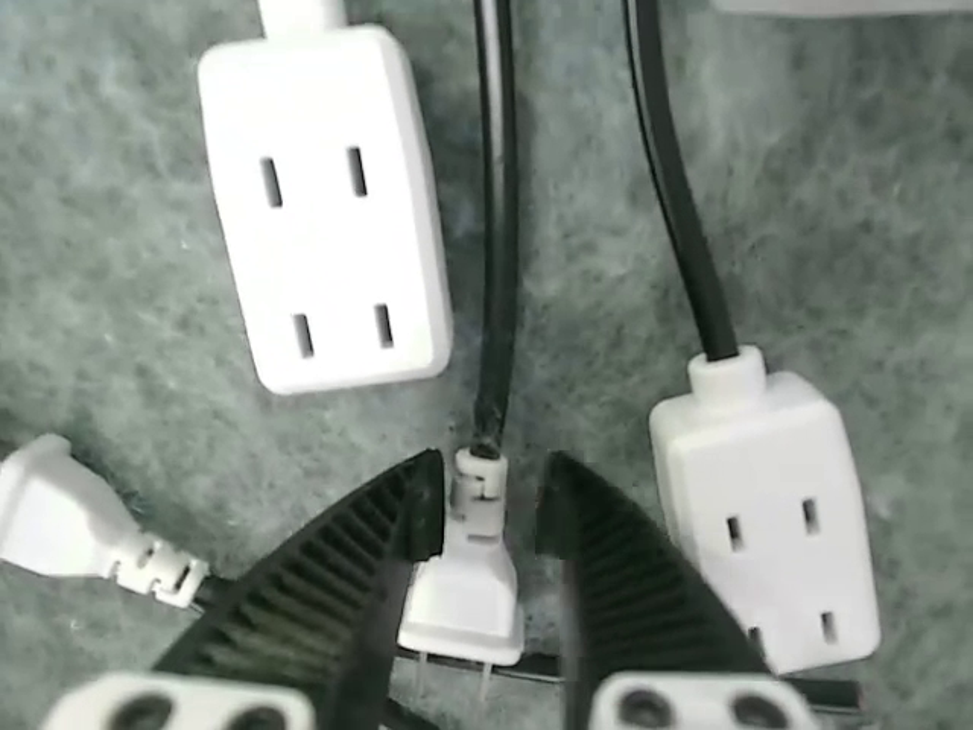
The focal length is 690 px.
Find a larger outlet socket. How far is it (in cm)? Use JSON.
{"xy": [327, 206], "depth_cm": 10.4}
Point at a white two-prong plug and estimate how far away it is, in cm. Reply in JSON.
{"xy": [459, 584], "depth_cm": 12.3}
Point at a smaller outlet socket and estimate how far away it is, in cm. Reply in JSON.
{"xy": [768, 510], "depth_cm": 11.5}
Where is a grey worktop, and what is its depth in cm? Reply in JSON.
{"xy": [107, 259], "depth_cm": 12.6}
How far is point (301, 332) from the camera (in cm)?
11.1
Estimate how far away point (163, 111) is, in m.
0.12
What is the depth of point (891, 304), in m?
0.12
